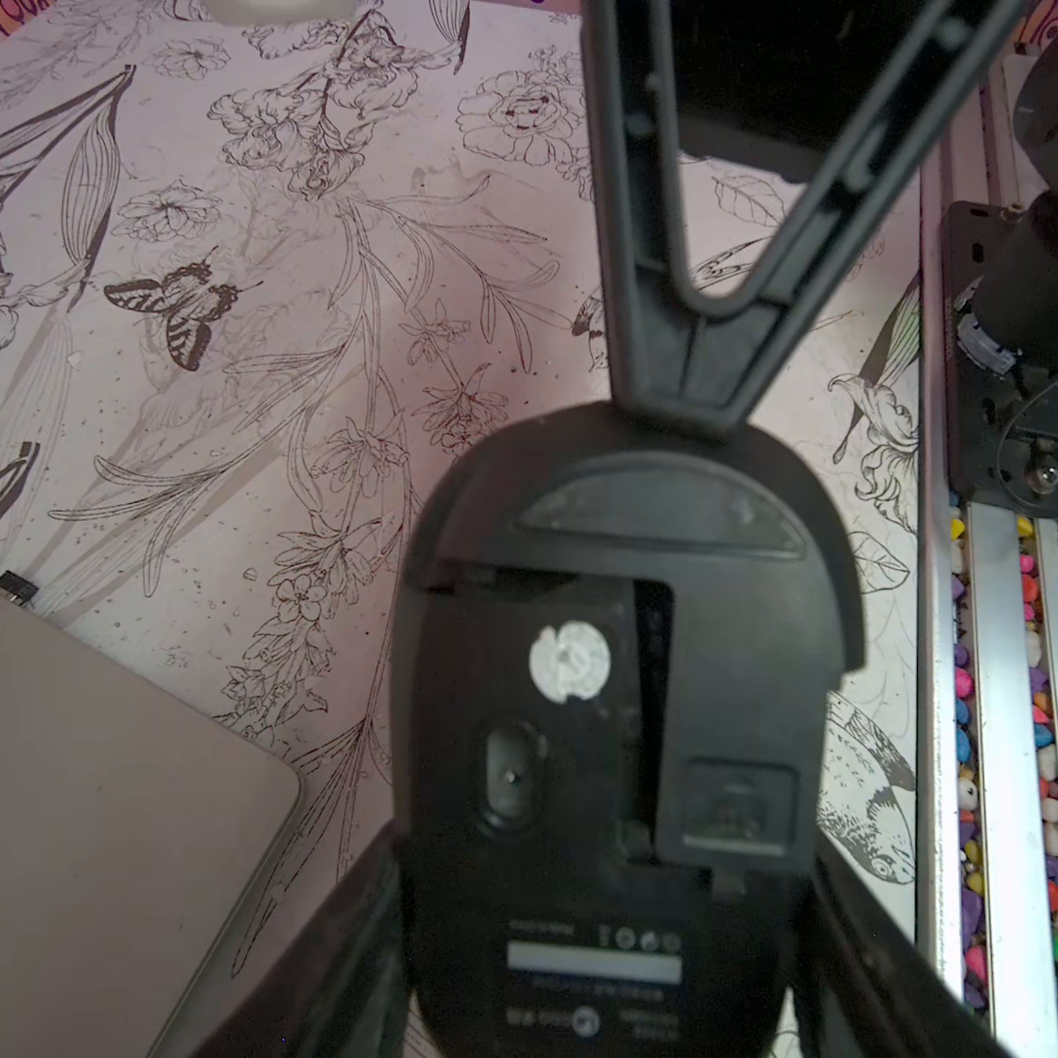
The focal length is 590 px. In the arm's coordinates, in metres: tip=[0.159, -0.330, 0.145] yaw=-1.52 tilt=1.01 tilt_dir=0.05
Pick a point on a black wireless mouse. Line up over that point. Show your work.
Black wireless mouse: at (612, 698)
Going straight down, the gripper lands at: (605, 854)
Error right in the picture ≈ 0.001 m
Error up in the picture ≈ 0.014 m
Picture right, in the arm's axes = (cos(yaw), sin(yaw)) = (cos(-1.52), sin(-1.52)) = (0.051, -0.999)
Picture up, in the arm's axes = (-sin(yaw), cos(yaw)) = (0.999, 0.051)
Move = error right × picture right + error up × picture up = 0.001 × (0.051, -0.999) + 0.014 × (0.999, 0.051) = (0.014, 0.000) m
Target = tip + move = (0.159, -0.330) + (0.014, 0.000) = (0.173, -0.330) m
Length of the move = √(0.014² + 0.000²) = 0.014 m
Lined up already (within 0.02 m)? 0.014 < 0.02, so yes
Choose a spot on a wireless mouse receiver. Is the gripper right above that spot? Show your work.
Wireless mouse receiver: at (17, 588)
Going straight down, the gripper lands at: (605, 854)
Error right in the picture ≈ -0.246 m
Error up in the picture ≈ 0.100 m
Picture right, in the arm's axes = (cos(yaw), sin(yaw)) = (cos(-1.52), sin(-1.52)) = (0.051, -0.999)
Picture up, in the arm's axes = (-sin(yaw), cos(yaw)) = (0.999, 0.051)
Move = error right × picture right + error up × picture up = -0.246 × (0.051, -0.999) + 0.100 × (0.999, 0.051) = (0.087, 0.251) m
Target = tip + move = (0.159, -0.330) + (0.087, 0.251) = (0.246, -0.079) m
Length of the move = √(0.087² + 0.251²) = 0.266 m
Lined up (within 0.02 m)? 0.266 ≥ 0.02, so no
